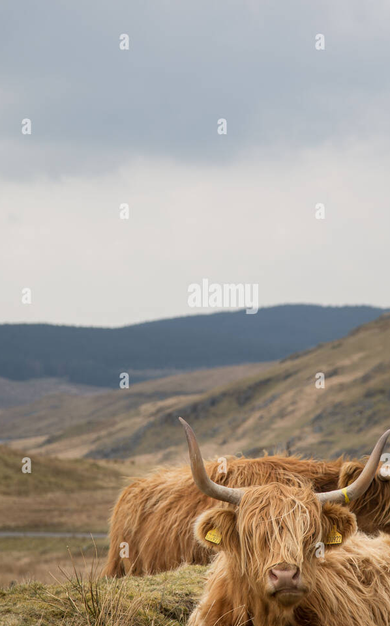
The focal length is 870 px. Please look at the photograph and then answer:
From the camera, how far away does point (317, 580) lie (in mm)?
5961

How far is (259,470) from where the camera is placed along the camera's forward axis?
7.15 metres

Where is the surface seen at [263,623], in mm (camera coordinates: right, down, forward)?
(449, 2049, 5682)

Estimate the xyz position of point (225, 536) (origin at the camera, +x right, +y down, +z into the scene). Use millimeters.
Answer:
(210, 1521, 5866)

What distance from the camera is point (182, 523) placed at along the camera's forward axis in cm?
907

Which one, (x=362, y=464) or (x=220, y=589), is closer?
(x=220, y=589)

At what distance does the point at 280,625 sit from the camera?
5.63 m

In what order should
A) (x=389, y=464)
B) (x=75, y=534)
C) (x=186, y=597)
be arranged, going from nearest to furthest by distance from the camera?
(x=186, y=597)
(x=389, y=464)
(x=75, y=534)

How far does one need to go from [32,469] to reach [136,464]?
25673 millimetres

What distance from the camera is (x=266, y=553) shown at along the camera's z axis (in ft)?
18.1

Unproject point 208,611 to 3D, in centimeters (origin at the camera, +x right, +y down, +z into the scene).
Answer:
(10, 214, 616)

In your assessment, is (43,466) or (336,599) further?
(43,466)

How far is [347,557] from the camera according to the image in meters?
6.61

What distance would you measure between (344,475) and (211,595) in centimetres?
203

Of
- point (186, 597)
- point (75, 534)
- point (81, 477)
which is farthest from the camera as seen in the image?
point (81, 477)

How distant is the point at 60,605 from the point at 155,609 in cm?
83

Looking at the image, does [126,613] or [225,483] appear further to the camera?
[225,483]

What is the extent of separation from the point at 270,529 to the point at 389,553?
1.98 meters

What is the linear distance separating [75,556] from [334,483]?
17436 mm

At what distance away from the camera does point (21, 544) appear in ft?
91.7

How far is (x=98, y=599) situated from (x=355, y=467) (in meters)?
2.86

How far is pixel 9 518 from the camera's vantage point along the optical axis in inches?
1417

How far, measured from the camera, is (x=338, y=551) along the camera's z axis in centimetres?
664
